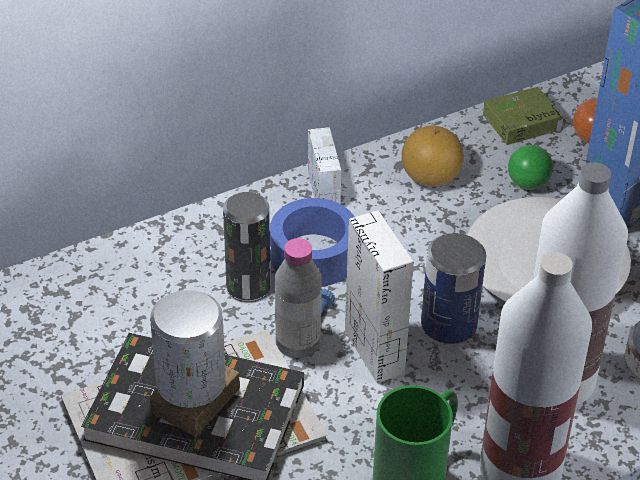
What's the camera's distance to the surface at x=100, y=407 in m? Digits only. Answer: 1.62
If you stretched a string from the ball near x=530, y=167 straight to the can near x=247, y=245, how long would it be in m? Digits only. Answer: 0.40
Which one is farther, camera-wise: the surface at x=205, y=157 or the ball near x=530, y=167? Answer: surface at x=205, y=157
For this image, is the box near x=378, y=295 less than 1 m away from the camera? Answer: nope
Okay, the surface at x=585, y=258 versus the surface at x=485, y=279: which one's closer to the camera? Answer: surface at x=585, y=258
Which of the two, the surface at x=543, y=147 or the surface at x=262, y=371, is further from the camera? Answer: surface at x=543, y=147
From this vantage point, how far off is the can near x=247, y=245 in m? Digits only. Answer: 1.71
